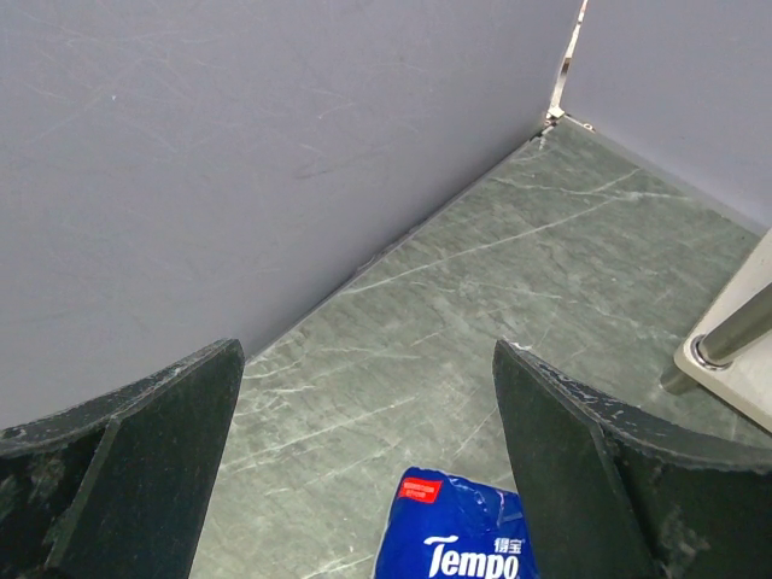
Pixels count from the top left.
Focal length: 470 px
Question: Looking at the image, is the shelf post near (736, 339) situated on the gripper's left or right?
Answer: I'm going with right.

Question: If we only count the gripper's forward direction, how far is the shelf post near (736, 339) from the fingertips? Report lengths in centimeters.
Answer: Around 10.9 cm forward.

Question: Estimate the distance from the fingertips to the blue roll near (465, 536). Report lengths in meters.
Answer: About 0.182 m.

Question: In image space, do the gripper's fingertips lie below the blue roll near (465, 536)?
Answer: No.

